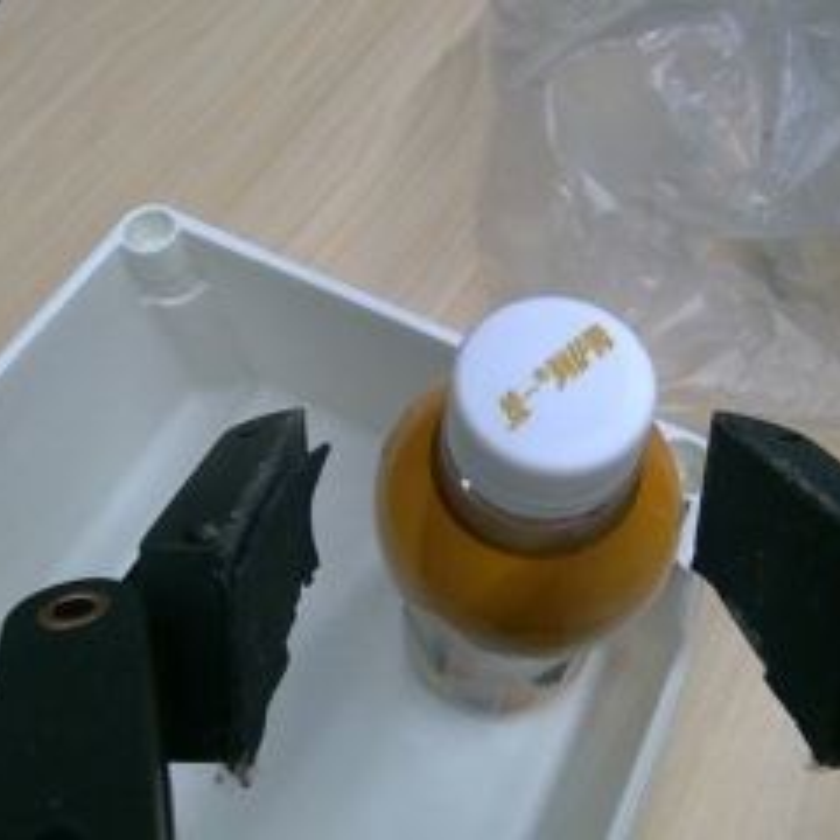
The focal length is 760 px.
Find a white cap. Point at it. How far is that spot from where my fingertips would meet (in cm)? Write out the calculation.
Where the fingertips would meet: pixel (505, 470), depth ≈ 11.4 cm
White cap: pixel (551, 407), depth ≈ 10.5 cm
Ahead = object depth − fingertip depth = 10.5 − 11.4 = -0.9 cm
Right of the fingertips ≈ 0.6 cm
Down from the fingertips ≈ -0.9 cm
Straight-line distance = √(ahead² + right² + down²) = √((-0.9)² + 0.6² + (-0.9)²) = 1.4 cm
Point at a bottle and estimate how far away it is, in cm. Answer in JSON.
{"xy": [526, 484], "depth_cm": 10.6}
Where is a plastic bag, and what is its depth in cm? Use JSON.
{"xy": [813, 180], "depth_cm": 21.4}
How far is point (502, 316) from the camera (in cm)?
11.1
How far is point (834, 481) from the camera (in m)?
0.08
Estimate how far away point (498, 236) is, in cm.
27.3
